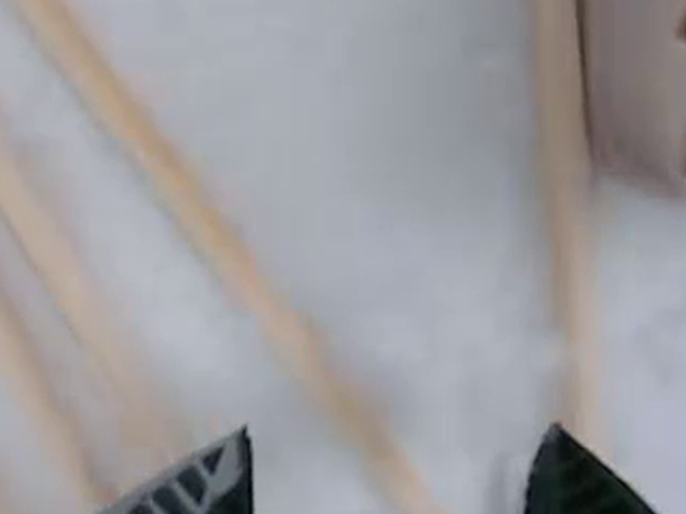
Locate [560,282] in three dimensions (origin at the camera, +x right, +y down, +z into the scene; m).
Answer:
(0.032, 0.004, 0.145)

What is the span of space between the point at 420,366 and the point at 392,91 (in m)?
0.043

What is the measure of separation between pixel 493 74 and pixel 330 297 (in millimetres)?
41

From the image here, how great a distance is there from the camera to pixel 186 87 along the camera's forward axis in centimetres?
13.7

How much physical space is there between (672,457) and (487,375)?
3.3 cm

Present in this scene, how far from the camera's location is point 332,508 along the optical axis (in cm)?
15.9

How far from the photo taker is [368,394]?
15.2 centimetres

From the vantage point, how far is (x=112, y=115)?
0.139 meters

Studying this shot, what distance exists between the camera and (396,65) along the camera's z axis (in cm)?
13.5

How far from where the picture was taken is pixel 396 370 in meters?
0.151

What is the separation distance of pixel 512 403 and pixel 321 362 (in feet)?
0.101

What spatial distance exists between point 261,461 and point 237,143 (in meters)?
0.052

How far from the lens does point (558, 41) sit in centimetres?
13.4

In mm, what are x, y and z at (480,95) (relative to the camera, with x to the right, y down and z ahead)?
(19, -23, 137)

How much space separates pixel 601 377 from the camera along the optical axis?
15.0 centimetres

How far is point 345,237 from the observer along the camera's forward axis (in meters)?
0.144

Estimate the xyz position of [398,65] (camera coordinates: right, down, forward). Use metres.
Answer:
(0.008, -0.027, 0.135)
